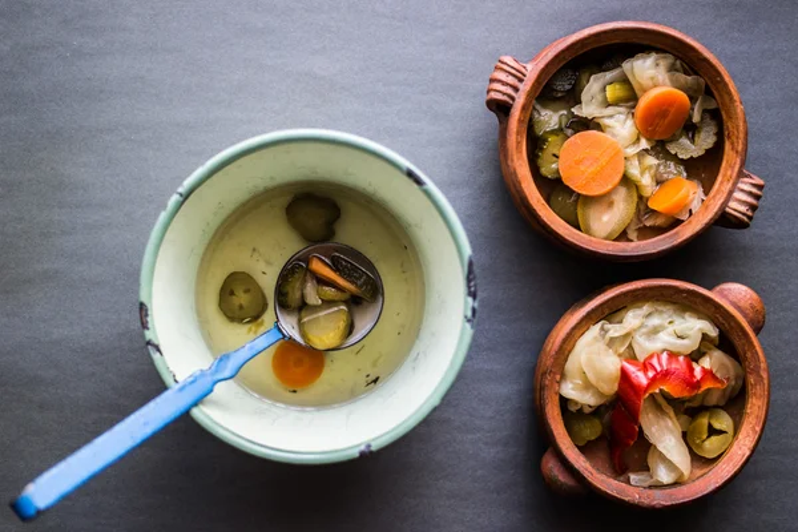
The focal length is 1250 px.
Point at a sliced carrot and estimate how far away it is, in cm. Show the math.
Position in the image: (591, 162)
Endpoints: (560, 149), (623, 176)
Span in the image = sqrt((623 - 560)^2 + (176 - 149)^2) = 69 px
Real span: about 4.2 cm
Depth = focal length * real span / span in the image = 1250 * 4.2 / 69 = 76.1 cm
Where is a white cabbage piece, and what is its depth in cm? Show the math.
Position in the image: (661, 327)
Endpoints: (607, 325), (717, 331)
Span in the image = sqrt((717 - 607)^2 + (331 - 325)^2) = 110 px
Real span: about 6.8 cm
Depth = focal length * real span / span in the image = 1250 * 6.8 / 110 = 77.3 cm
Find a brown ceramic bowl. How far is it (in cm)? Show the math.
Position in the image: (706, 168)
Endpoints: (488, 93), (762, 184)
Span in the image = sqrt((762 - 488)^2 + (184 - 93)^2) = 289 px
Real span: about 17.7 cm
Depth = focal length * real span / span in the image = 1250 * 17.7 / 289 = 76.6 cm
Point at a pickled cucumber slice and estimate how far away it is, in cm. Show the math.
Position in the image: (608, 212)
Endpoints: (581, 229), (636, 192)
Span in the image = sqrt((636 - 581)^2 + (229 - 192)^2) = 66 px
Real span: about 4.1 cm
Depth = focal length * real span / span in the image = 1250 * 4.1 / 66 = 77.7 cm
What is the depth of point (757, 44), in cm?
82.0
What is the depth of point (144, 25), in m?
0.807
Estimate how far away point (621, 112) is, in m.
0.782
